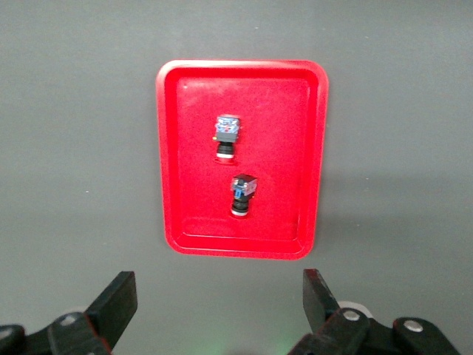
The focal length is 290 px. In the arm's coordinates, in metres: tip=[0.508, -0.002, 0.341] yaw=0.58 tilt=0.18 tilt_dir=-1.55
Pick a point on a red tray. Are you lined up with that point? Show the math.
Red tray: pixel (278, 96)
Spot straight below the gripper: (251, 169)
Offset right in the picture ≈ 0.045 m
Offset up in the picture ≈ 0.121 m
Picture right, in the arm's axes = (cos(yaw), sin(yaw)) = (cos(0.58), sin(0.58)) = (0.836, 0.548)
Picture up, in the arm's axes = (-sin(yaw), cos(yaw)) = (-0.548, 0.836)
Move = offset right · picture right + offset up · picture up = 0.045 · (0.836, 0.548) + 0.121 · (-0.548, 0.836) = (-0.029, 0.126) m
Goal = tip + move = (0.508, -0.002) + (-0.029, 0.126) = (0.479, 0.124) m
Length of the move = √((-0.029)² + 0.126²) = 0.129 m
Lined up (within 0.02 m)? 0.129 ≥ 0.02, so no
